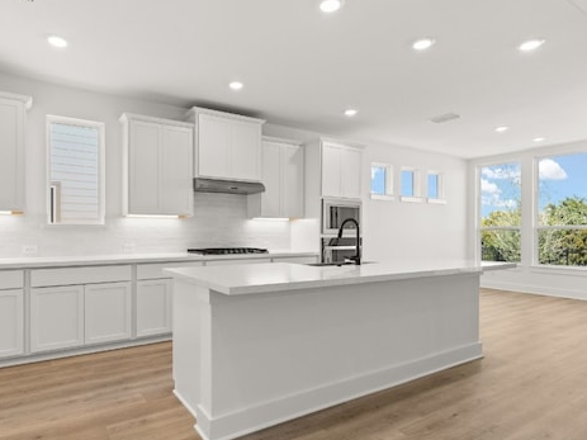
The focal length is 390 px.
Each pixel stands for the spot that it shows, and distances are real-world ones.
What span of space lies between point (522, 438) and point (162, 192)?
3792 millimetres

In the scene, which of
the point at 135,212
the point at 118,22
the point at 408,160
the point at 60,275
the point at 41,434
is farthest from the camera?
the point at 408,160

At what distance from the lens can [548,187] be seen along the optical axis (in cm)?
774

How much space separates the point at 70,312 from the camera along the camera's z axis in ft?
11.1

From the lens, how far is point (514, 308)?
6142 mm

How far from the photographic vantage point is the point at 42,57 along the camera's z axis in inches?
132

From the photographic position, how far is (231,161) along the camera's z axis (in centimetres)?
475

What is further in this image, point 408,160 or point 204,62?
point 408,160

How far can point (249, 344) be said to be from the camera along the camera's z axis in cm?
223

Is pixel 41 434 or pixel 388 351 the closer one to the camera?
pixel 41 434

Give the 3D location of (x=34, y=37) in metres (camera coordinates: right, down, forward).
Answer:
(-2.10, -1.48, 2.99)

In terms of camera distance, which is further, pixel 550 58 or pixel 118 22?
pixel 550 58

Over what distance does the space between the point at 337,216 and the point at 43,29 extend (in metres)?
4.10

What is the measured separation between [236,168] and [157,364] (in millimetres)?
2499

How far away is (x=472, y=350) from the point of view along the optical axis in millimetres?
3602

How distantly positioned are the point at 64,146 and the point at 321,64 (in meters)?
2.86

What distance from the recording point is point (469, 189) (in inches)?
346

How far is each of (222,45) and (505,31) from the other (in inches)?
88.1

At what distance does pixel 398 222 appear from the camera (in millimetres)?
7467

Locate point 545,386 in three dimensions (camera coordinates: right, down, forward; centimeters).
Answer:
(189, 126, 307)

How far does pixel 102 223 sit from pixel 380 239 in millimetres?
4768

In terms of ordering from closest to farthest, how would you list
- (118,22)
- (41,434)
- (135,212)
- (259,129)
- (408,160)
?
(41,434)
(118,22)
(135,212)
(259,129)
(408,160)

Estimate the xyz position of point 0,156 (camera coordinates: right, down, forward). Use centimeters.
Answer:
(-271, -59, 334)
